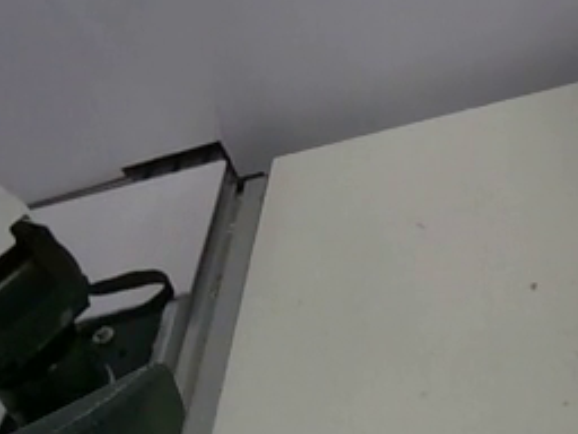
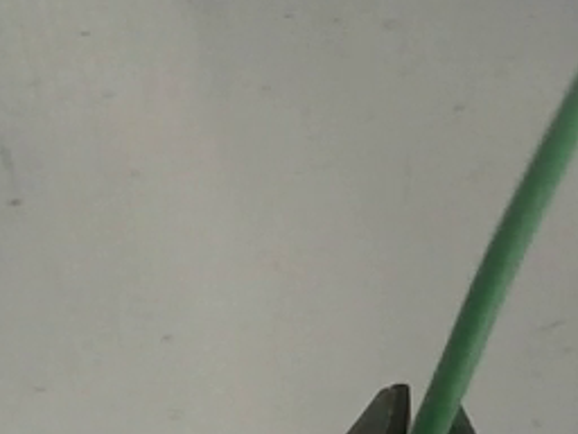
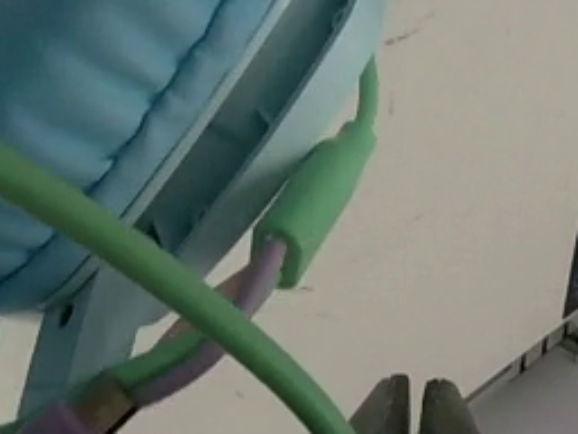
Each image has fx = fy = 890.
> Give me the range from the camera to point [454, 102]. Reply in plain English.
Looking through the camera, point [454, 102] is about 45.4 centimeters away.
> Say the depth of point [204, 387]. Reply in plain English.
The distance between the lens and point [204, 387] is 41.5 centimeters.
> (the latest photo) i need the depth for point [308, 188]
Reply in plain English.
The distance from the camera to point [308, 188] comes out to 13.4 centimeters.
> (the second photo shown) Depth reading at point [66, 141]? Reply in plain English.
The range from the camera to point [66, 141] is 27.2 centimeters.
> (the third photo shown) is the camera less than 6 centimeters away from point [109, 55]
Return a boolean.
false
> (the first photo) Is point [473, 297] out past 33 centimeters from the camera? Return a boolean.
true
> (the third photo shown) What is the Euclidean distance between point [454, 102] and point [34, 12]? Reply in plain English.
A string stretched from point [454, 102] to point [34, 12] would measure 35.6 centimeters.
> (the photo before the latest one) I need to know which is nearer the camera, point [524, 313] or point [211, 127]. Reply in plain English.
Of point [524, 313] and point [211, 127], the camera is closer to point [211, 127].
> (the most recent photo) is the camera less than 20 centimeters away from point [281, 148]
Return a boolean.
true
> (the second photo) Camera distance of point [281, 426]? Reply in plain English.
The range from the camera to point [281, 426] is 36.1 centimeters.
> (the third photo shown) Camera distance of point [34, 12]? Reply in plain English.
The image puts point [34, 12] at a depth of 11.9 centimeters.
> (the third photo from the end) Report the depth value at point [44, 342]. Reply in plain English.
The distance from the camera to point [44, 342] comes out to 53.3 centimeters.
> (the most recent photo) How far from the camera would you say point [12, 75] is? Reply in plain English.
The distance from the camera to point [12, 75] is 11.9 centimeters.
